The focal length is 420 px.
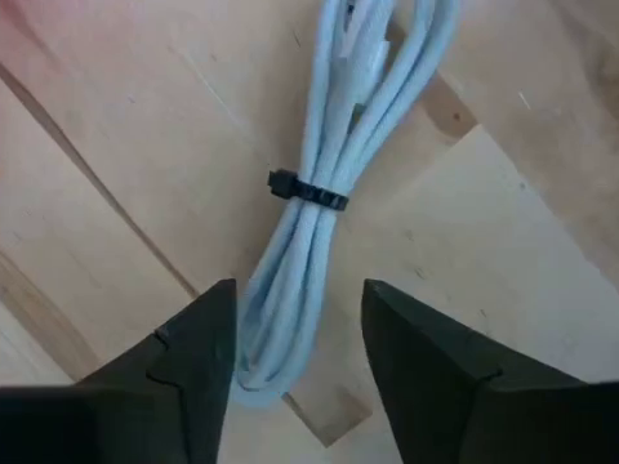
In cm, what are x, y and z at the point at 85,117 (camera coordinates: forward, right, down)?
(10.6, -6.0, -3.0)

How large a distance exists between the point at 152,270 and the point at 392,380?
2.63 inches

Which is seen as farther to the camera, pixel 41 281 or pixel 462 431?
pixel 41 281

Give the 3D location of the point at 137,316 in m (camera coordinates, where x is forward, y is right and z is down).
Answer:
(0.112, -0.048, 0.023)

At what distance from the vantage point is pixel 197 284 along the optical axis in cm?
11.2

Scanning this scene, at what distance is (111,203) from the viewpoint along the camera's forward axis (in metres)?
0.109

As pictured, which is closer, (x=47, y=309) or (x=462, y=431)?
(x=462, y=431)

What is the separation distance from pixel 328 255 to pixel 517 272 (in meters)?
0.052

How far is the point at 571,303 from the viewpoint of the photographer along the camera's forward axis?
118 mm

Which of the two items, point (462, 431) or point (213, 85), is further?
point (213, 85)

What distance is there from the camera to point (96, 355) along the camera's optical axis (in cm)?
11.3

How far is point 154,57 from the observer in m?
0.106

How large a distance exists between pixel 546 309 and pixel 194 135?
0.341 feet

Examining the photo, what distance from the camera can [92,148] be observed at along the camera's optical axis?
0.107 meters

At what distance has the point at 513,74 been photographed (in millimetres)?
111

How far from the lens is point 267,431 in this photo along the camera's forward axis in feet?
0.386

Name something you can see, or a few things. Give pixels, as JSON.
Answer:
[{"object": "whitish cord", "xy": [311, 219]}]

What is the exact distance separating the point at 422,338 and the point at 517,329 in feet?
0.176
